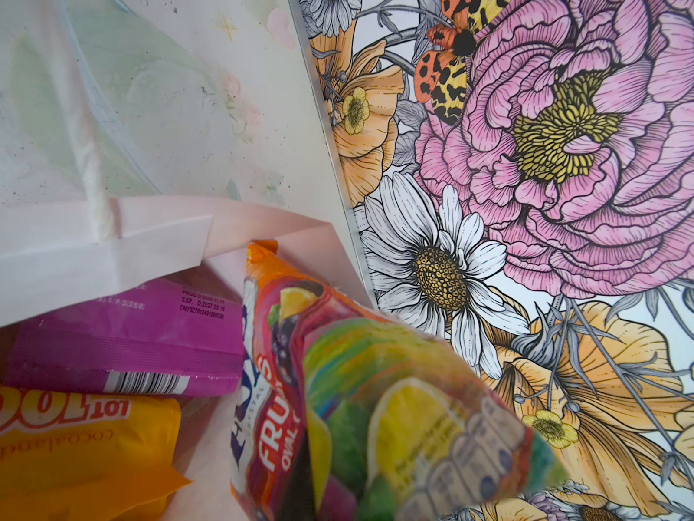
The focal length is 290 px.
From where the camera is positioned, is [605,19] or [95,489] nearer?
[95,489]

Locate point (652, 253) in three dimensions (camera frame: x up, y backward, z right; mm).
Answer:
(6, -315, 311)

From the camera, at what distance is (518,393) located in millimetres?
446

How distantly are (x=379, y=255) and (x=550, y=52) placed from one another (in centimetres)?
33.0

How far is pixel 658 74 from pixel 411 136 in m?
0.24

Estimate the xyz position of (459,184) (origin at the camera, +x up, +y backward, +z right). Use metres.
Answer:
(0.096, -0.417, 0.154)

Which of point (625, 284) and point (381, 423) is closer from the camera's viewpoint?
point (381, 423)

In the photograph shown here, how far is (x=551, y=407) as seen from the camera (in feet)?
1.38

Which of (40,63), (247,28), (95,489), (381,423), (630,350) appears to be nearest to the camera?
(381,423)

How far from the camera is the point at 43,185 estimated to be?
0.25 metres

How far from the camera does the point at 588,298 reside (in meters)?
0.36

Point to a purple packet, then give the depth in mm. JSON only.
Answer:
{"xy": [126, 337], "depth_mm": 172}

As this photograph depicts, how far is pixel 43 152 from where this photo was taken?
24.9 centimetres

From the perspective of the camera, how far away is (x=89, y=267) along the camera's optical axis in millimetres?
105

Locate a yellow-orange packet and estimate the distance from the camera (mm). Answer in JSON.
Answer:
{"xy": [37, 450], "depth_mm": 127}

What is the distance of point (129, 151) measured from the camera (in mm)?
295

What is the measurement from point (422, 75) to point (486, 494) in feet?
1.48

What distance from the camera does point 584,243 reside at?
347 millimetres

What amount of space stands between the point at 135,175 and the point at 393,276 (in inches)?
15.89
